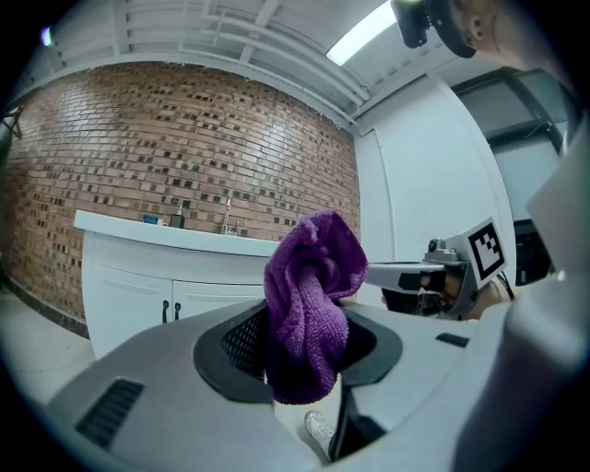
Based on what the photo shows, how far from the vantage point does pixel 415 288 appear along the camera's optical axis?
125 millimetres

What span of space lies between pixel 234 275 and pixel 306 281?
385 millimetres

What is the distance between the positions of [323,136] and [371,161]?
2.139 ft

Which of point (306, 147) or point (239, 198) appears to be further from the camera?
point (306, 147)

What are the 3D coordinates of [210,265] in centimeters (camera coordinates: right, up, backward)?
(-24.6, -9.4, -36.4)

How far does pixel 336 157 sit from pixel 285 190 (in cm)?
87.0

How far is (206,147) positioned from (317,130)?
1.173m

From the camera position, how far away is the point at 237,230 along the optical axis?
2.782 feet

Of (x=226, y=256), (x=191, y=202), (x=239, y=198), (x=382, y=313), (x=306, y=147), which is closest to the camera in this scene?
(x=382, y=313)

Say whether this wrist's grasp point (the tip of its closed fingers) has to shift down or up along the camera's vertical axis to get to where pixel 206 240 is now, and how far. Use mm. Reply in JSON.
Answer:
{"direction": "up", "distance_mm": 34}

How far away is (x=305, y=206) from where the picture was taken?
3.764 feet

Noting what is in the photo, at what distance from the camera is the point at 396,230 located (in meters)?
1.159

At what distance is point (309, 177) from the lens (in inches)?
47.35

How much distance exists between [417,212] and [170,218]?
186.0cm

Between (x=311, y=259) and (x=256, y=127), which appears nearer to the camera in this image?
(x=311, y=259)

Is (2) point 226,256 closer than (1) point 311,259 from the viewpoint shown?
No

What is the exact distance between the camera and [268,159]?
3.316 ft

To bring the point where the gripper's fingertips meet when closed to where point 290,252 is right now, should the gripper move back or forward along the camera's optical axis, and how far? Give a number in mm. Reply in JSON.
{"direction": "back", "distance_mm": 26}

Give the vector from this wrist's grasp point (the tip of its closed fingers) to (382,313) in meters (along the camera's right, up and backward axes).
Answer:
(0.045, 0.004, 0.040)

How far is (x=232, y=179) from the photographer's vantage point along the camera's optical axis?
85.8cm

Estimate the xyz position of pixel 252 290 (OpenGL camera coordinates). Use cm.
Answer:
(-13.7, -18.6, -41.4)

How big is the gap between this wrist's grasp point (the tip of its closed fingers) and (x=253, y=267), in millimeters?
351

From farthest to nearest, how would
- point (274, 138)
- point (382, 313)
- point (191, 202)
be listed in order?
point (274, 138) > point (191, 202) > point (382, 313)

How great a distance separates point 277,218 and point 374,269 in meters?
0.896

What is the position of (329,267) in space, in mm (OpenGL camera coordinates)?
(22, -23, -87)

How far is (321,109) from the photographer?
144.7 centimetres

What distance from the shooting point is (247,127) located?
0.936 metres
